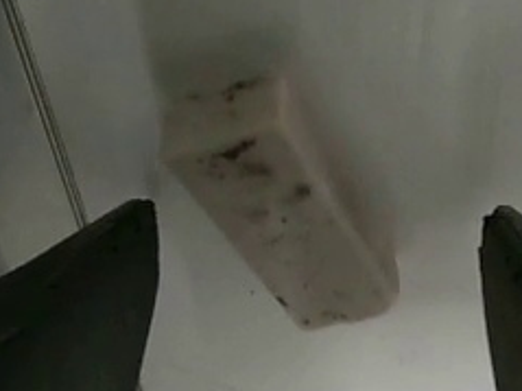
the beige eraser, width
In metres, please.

0.021

